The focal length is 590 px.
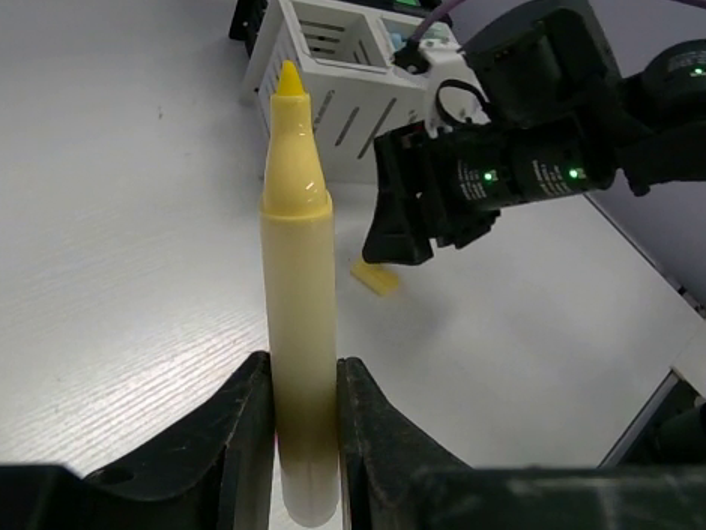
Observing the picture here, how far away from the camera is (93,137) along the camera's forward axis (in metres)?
0.51

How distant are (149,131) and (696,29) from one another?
0.62 m

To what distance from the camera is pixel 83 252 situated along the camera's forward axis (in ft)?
1.44

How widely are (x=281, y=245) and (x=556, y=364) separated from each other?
52.2 centimetres

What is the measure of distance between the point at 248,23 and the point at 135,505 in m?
0.67

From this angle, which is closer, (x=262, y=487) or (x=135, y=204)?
(x=262, y=487)

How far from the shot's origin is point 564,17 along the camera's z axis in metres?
0.33

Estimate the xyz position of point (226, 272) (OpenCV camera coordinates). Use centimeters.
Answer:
(-10.5, 0.7, 48.3)

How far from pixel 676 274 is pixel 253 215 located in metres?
0.60

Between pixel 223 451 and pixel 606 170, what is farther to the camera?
pixel 606 170

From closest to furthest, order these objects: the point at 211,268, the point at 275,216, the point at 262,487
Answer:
the point at 262,487, the point at 275,216, the point at 211,268

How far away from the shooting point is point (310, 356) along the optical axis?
0.13 metres

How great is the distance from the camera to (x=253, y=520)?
0.07 metres

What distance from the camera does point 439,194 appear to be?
1.425ft

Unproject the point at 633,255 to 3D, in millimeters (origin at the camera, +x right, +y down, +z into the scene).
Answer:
(351, -11, 751)

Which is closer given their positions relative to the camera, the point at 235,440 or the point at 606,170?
the point at 235,440

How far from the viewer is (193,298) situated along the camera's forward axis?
45.7 cm

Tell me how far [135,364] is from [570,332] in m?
0.43

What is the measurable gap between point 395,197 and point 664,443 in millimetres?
355

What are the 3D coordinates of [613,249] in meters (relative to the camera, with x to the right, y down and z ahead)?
(0.321, -0.018, 0.738)

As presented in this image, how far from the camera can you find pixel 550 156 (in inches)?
14.88

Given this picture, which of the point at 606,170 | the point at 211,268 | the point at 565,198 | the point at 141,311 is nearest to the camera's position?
the point at 606,170

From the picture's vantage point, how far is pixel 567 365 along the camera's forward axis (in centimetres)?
58.6
